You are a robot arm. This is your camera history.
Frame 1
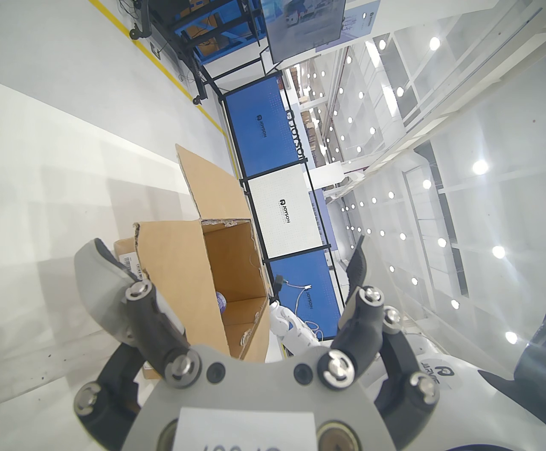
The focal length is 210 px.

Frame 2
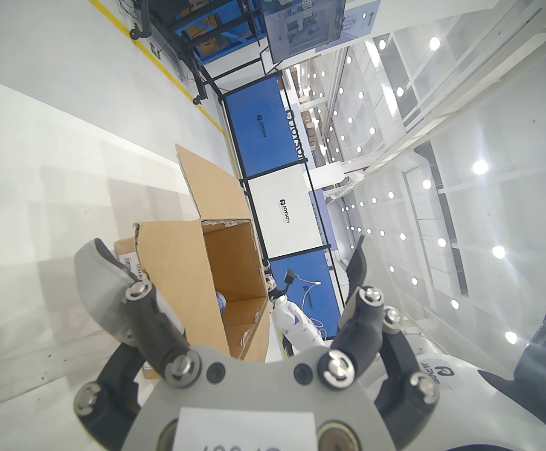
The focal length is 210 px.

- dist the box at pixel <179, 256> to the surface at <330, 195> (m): 6.57
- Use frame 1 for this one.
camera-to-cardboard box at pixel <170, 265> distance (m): 0.21
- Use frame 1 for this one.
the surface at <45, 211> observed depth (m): 0.24
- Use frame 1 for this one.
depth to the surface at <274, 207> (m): 3.33
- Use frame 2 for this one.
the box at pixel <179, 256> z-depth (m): 0.23
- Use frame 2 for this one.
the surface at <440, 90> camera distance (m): 3.17
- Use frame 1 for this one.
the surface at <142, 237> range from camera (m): 0.18
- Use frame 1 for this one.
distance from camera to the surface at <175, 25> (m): 1.84
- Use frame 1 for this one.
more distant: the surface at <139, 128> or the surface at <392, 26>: surface at <392, 26>
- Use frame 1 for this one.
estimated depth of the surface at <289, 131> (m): 3.20
